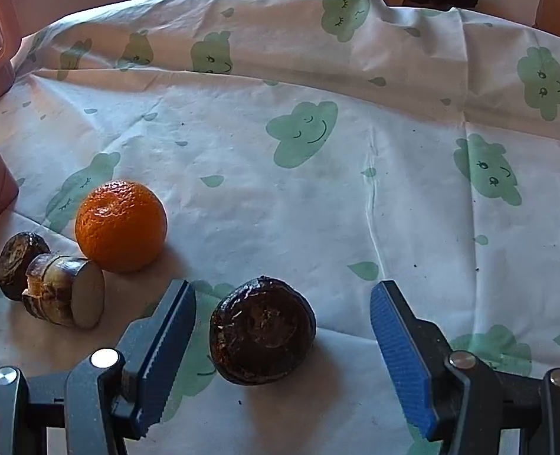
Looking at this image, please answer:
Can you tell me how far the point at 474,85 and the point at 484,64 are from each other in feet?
0.072

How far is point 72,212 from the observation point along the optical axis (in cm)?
19.7

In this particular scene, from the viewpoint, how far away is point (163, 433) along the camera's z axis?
0.117 metres

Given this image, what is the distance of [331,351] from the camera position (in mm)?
137

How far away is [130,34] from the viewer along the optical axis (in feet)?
1.040

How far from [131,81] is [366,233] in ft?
0.853

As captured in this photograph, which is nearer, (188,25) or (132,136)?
(132,136)

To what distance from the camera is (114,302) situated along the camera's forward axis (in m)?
0.157

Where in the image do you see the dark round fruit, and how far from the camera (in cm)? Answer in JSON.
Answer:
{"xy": [261, 331], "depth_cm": 12.3}

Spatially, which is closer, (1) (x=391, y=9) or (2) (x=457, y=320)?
(2) (x=457, y=320)

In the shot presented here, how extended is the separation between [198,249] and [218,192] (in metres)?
0.040

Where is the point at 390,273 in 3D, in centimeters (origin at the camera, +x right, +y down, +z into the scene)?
(5.0, 2.1, 15.8)

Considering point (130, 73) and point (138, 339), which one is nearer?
point (138, 339)

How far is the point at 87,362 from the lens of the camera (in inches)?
2.87

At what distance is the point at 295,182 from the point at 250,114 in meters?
0.079

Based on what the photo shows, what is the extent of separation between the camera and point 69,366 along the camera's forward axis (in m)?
0.134

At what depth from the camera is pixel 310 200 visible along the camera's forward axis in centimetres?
19.2

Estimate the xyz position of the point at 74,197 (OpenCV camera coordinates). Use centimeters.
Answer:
(-13.1, -1.6, 20.5)
